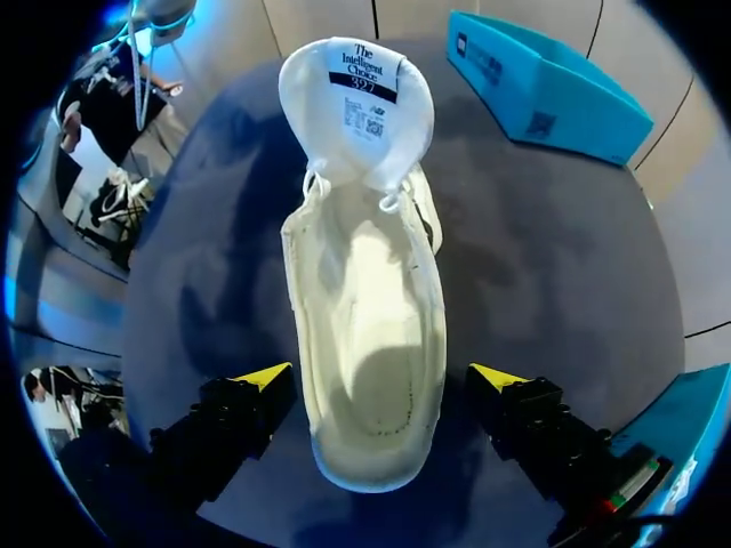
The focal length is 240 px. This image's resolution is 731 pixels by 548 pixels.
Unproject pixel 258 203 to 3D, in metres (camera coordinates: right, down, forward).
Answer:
(-0.148, -0.093, 0.252)

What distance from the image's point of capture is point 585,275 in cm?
19.5

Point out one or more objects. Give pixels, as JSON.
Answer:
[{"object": "shoe", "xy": [366, 331]}]

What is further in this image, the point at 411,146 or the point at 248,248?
the point at 248,248

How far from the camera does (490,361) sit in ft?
0.596

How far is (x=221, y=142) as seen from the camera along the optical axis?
0.317m

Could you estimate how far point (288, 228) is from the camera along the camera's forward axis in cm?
9.5

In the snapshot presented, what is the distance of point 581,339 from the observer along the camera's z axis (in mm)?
176

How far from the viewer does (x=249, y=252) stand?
0.760 ft

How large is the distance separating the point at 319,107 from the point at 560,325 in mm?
257

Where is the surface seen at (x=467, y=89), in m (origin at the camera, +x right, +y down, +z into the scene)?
(0.155, -0.345, 0.310)

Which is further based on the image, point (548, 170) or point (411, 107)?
point (548, 170)

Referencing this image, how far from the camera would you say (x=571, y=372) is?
16.7 cm

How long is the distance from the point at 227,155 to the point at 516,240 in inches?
17.02

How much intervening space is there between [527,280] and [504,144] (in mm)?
197

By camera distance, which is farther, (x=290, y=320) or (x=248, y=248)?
(x=248, y=248)

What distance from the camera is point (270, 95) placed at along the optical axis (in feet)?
1.174

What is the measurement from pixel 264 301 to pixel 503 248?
0.780 ft
